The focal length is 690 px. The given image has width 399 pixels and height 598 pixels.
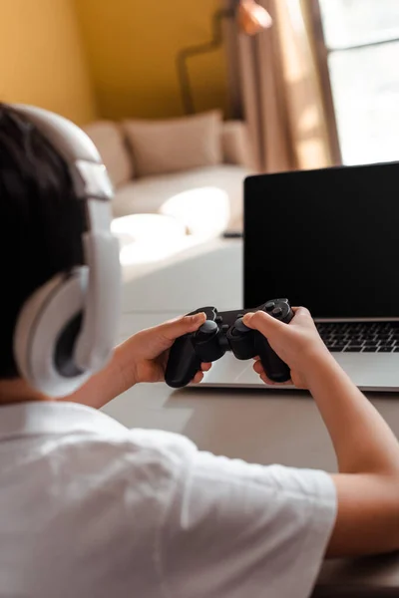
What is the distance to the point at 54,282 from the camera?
48 centimetres

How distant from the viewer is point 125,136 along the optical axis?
4.42 metres

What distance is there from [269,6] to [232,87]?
1.81 ft

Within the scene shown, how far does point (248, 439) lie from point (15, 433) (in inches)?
13.4

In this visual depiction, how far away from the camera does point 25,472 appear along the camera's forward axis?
1.63ft

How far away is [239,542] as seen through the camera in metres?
0.50

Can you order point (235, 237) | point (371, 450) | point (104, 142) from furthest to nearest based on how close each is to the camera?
point (104, 142) > point (235, 237) > point (371, 450)

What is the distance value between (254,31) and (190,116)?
105 cm

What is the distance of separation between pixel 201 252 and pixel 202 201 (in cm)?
181

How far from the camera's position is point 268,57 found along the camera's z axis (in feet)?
13.6

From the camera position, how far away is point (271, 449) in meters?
0.75

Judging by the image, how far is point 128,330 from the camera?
127cm

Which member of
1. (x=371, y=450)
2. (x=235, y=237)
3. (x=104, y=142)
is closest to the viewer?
(x=371, y=450)

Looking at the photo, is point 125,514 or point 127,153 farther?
point 127,153

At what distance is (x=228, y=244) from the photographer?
72.1 inches

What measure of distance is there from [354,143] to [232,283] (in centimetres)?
308

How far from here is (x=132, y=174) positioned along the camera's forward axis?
440cm

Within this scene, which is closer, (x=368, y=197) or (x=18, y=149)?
(x=18, y=149)

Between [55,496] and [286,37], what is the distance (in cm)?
399

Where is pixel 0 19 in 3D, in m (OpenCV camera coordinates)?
(-1.13, -1.59, 3.91)

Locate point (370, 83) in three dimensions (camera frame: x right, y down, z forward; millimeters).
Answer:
(1045, -1320, 4203)

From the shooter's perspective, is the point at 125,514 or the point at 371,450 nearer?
the point at 125,514

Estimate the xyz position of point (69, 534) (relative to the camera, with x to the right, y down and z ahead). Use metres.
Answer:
(-0.09, 0.17, 0.48)
